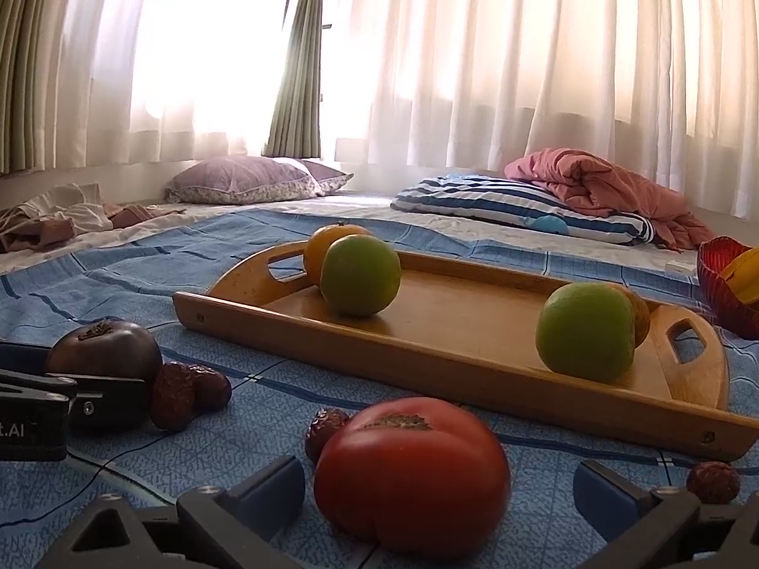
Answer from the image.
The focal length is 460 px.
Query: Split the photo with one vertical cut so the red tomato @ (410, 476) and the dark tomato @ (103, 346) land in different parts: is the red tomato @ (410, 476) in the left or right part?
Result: right
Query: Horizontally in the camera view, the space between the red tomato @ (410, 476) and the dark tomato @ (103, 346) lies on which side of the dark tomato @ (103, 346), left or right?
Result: right
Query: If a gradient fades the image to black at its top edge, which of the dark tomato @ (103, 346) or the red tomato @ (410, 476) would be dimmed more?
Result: the dark tomato
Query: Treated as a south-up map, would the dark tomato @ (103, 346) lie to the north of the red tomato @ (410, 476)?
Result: no
